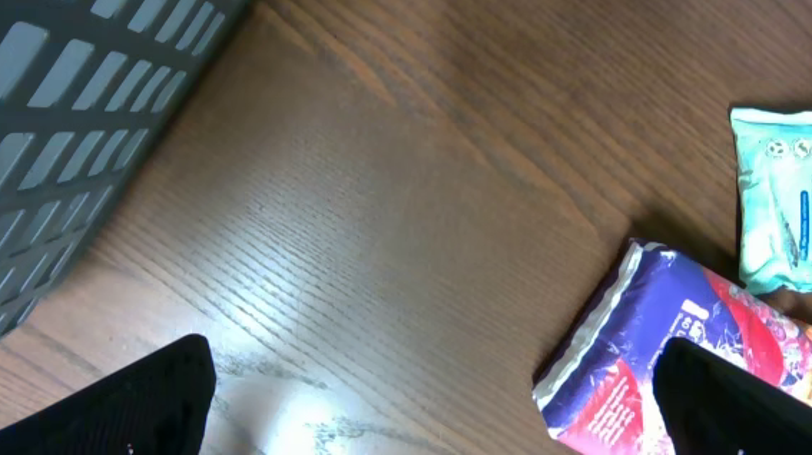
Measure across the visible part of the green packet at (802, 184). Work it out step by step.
Real span: about 11.6 cm
Edges: (797, 290), (807, 111)
Span in pixels = sqrt((807 - 797)^2 + (290 - 111)^2) = 179 px
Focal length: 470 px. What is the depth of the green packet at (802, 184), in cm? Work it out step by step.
Depth = focal length * real span / span in pixels = 470 * 11.6 / 179 = 30.5 cm
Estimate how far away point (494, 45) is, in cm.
30.0
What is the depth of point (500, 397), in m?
0.322
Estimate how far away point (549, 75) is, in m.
0.305
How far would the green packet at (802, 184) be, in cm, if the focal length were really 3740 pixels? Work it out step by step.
Depth = focal length * real span / span in pixels = 3740 * 11.6 / 179 = 242.4 cm
